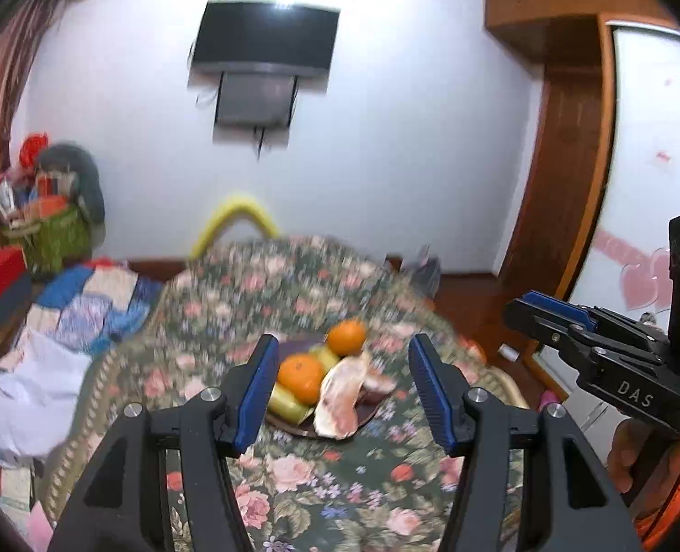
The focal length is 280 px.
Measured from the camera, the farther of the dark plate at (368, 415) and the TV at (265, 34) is the TV.
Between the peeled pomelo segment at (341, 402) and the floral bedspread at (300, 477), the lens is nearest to the floral bedspread.
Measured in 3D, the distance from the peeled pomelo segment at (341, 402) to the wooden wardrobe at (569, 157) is two thousand two hundred thirty-two millimetres.
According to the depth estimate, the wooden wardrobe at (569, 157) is one thousand four hundred two millimetres from the camera.
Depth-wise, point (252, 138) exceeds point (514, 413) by one thousand two hundred fifty-six millimetres.
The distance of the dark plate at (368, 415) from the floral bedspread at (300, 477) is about one hundred twenty-seven millimetres.
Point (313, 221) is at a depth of one thousand six hundred fifty-two millimetres.
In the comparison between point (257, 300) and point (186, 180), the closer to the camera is point (257, 300).
